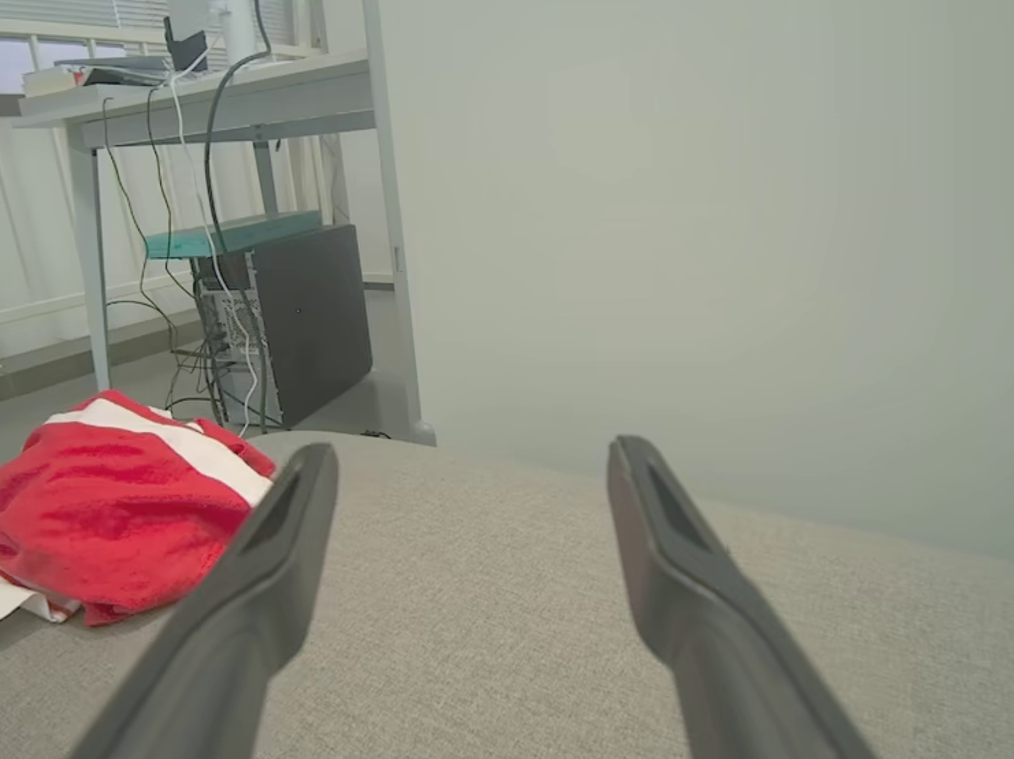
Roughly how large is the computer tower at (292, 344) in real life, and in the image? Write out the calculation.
Real size ≈ 45.2 cm
Edges: (270, 241), (308, 415)
Apparent size = sqrt((308 - 270)^2 + (415 - 241)^2) = 178 px
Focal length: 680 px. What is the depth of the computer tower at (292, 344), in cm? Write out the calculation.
Depth = focal length * real size / apparent size = 680 * 45.2 / 178 = 172.7 cm
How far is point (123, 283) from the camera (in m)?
2.590
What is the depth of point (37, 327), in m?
2.370
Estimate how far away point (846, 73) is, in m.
0.578
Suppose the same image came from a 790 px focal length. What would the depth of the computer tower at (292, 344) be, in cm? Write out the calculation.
Depth = focal length * real size / apparent size = 790 * 45.2 / 178 = 200.6 cm
